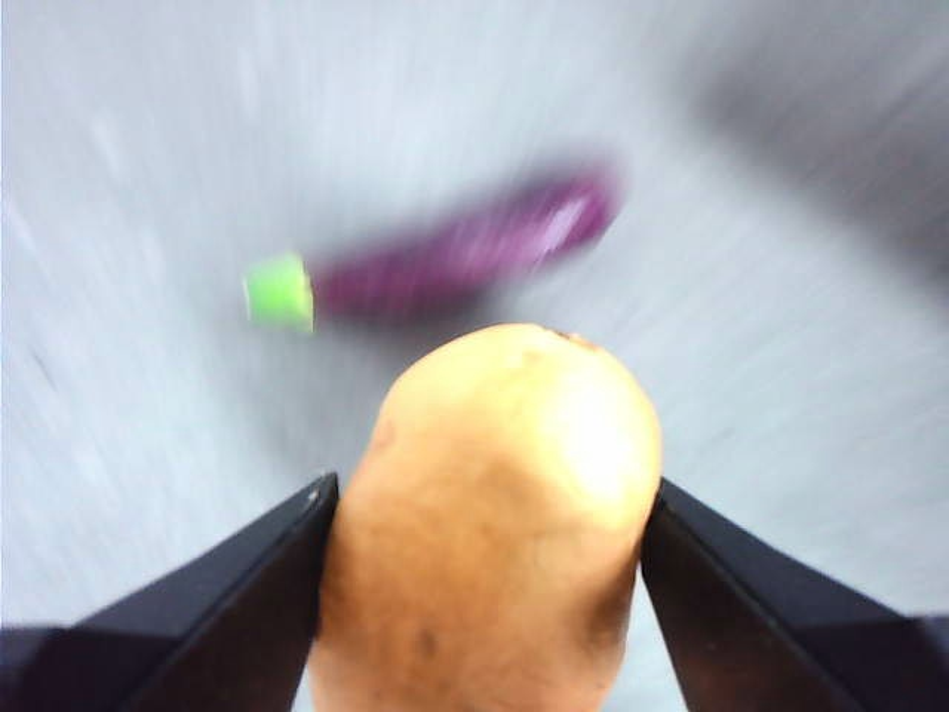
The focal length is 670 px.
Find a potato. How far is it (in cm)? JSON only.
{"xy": [497, 519], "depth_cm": 9.4}
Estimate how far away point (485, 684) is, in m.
0.095
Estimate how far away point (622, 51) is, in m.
0.365
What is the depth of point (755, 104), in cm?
34.3
